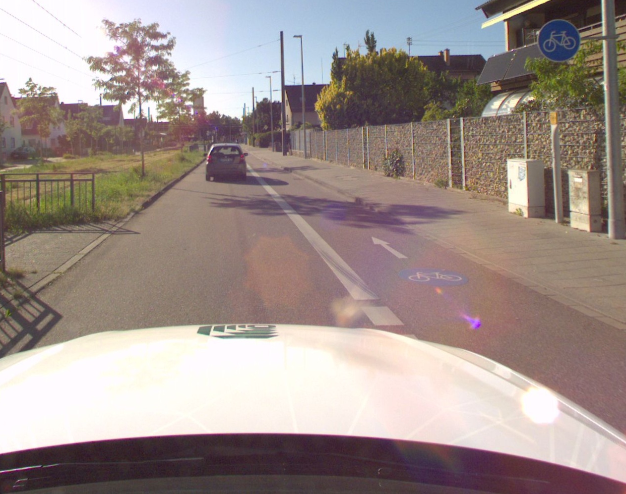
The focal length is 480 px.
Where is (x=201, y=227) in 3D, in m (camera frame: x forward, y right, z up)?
(8.97, -2.12, 0.34)

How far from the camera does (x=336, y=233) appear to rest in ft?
28.4

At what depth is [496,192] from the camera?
1150 cm

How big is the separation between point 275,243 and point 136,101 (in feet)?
38.9

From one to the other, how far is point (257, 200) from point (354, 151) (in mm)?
10631

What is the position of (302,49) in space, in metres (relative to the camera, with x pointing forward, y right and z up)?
(32.37, -0.68, 13.60)

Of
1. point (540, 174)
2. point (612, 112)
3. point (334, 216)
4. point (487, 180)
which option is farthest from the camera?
point (487, 180)

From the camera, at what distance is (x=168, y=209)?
11152mm

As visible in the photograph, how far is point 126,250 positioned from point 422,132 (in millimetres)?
10583

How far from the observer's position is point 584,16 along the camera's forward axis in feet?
55.0

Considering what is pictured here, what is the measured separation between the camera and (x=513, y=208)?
10.00 metres

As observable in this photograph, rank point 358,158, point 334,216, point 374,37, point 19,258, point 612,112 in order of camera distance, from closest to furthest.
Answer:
point 19,258 → point 612,112 → point 334,216 → point 358,158 → point 374,37

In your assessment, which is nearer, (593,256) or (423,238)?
(593,256)

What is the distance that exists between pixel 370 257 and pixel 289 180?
43.1 feet

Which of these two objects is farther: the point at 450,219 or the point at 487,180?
the point at 487,180

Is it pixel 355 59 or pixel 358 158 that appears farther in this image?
pixel 355 59

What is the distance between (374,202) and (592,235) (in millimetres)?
4759

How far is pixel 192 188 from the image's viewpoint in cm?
1621

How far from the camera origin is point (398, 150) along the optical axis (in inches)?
670

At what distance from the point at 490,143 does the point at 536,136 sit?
5.23ft

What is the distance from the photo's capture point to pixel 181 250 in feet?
23.4

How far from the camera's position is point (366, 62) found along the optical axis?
3054cm

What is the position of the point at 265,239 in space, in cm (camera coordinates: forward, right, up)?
(800, -82, 12)
